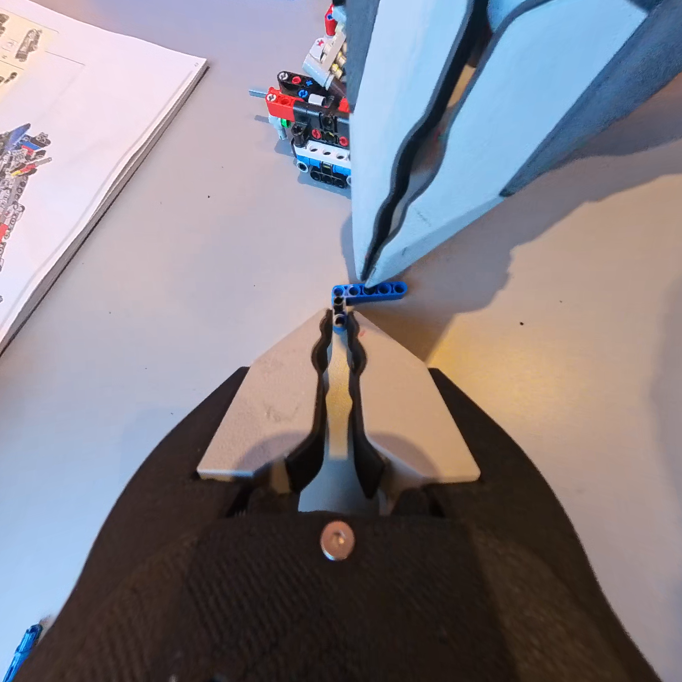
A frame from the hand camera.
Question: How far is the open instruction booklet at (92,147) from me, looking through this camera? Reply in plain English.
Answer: Close to 187 millimeters.

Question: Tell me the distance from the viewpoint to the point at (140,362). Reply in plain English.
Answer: It's roughly 155 millimeters from the lens.

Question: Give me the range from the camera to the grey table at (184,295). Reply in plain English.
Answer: Depth: 163 millimeters.

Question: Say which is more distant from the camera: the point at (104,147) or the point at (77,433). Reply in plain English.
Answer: The point at (104,147) is farther.

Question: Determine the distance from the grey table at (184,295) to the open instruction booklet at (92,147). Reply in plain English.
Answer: It comes to 127 millimeters.

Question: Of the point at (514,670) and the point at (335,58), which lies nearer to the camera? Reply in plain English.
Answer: Closer: the point at (514,670)

